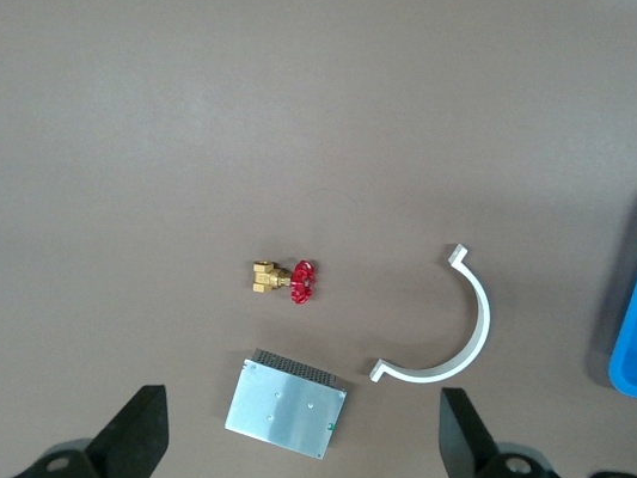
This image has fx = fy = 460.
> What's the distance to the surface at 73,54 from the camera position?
Approximately 55.5 cm
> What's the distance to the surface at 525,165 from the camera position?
Approximately 53.6 cm
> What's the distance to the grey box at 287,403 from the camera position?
Approximately 56.7 cm
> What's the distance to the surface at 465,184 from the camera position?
Approximately 54.5 cm
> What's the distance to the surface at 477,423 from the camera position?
Approximately 12.4 cm
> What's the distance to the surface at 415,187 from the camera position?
Approximately 55.0 cm
